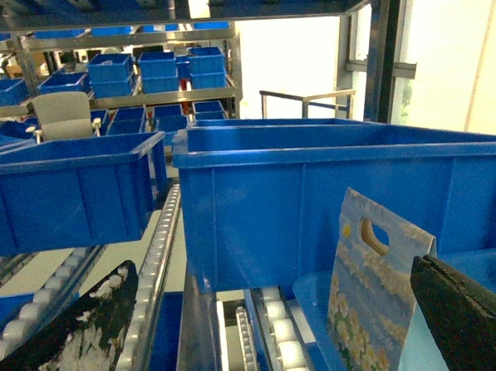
<question>Along the approach vector, what's the offset from the TCP to the flower gift bag? Use m. Number only.</question>
<answer>0.08</answer>
<question>You're looking through the wrist camera. How would you move to aim straight at the flower gift bag? Use m.</question>
<answer>right: 0.09 / down: 0.14</answer>
<question>Along the approach direction, how far is the big blue bin at [262, 200] past the fingertips? Use m. Number only.</question>
<answer>0.24</answer>
